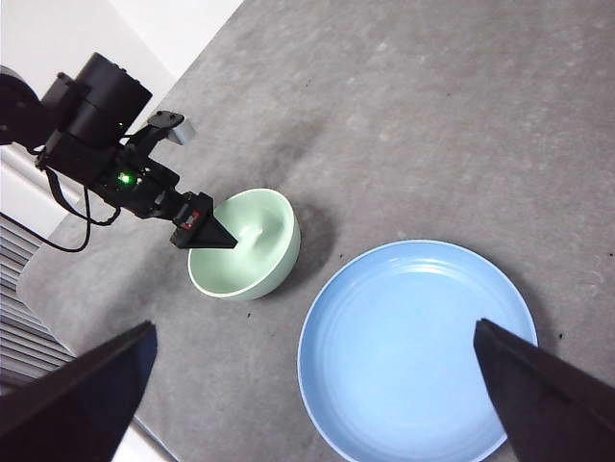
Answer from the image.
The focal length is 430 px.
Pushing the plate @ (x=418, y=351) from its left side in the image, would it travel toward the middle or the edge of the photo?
the edge
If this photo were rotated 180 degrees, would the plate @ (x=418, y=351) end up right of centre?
no
